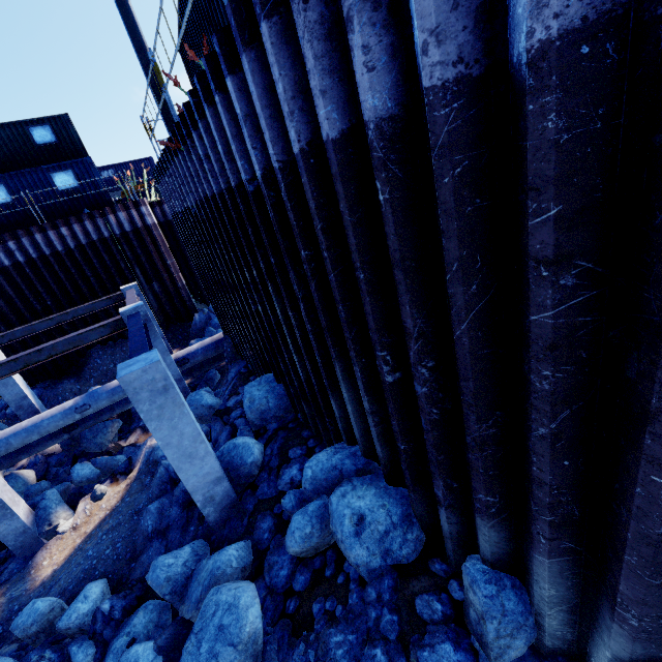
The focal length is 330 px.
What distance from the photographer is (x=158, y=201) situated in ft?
66.6

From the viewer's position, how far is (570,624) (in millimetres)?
2680

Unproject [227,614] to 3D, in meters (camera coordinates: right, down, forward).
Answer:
(-1.25, 3.42, 3.98)

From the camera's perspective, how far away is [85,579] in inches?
270

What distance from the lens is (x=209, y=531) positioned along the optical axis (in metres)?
6.36

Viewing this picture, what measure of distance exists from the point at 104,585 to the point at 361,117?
866cm

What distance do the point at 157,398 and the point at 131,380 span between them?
47 cm

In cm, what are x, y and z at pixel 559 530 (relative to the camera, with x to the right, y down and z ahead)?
(154, 134, 223)

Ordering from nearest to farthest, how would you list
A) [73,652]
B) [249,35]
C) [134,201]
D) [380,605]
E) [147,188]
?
1. [249,35]
2. [380,605]
3. [73,652]
4. [134,201]
5. [147,188]

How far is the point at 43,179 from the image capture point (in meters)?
16.3

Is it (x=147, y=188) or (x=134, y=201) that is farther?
(x=147, y=188)

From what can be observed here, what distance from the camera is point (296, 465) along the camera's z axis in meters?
6.27

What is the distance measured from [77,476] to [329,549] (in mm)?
9684

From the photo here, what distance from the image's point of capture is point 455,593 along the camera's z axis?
3631 mm

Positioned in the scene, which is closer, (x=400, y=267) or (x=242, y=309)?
(x=400, y=267)

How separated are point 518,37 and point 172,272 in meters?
19.2

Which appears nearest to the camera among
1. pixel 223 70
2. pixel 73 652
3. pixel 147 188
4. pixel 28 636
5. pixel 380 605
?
pixel 223 70

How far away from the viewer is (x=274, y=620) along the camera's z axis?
436cm

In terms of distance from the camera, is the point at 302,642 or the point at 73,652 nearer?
the point at 302,642

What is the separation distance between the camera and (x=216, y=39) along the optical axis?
10.3 ft

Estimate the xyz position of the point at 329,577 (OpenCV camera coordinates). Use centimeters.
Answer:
(-2, 321, 430)

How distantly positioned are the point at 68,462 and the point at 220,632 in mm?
11286

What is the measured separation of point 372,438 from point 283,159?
3577mm
